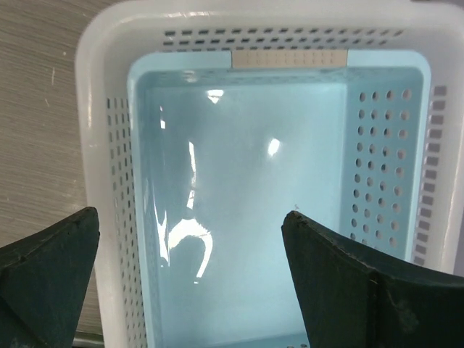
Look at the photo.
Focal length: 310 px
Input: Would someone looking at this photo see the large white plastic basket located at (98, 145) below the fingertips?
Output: no
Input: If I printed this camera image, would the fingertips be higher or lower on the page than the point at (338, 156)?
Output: lower
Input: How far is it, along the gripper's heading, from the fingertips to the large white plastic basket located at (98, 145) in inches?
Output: 2.0
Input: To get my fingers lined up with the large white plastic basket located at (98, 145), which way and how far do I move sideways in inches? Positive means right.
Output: -2.1
